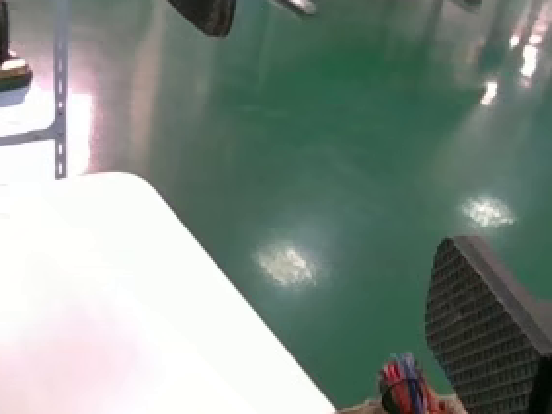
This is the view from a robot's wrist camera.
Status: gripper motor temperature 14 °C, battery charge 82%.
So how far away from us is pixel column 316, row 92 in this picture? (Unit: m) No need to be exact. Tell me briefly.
Roughly 3.0 m.
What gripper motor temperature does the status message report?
14 °C
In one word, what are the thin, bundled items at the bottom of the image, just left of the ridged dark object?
Wires
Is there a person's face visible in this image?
No, there is not.
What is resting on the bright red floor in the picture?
The floor is green rather than red.
